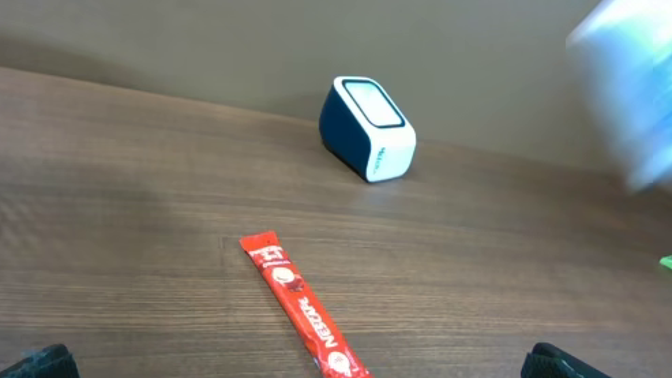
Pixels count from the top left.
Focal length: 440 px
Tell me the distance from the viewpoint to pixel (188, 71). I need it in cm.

Approximately 56.9 cm

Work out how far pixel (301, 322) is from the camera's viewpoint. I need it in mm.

Approximately 312 mm

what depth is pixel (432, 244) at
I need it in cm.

Approximately 47.9 cm

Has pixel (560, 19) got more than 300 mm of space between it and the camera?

Yes

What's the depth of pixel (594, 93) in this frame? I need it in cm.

Approximately 79.3 cm

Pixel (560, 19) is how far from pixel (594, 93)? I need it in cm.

Approximately 17.5 cm

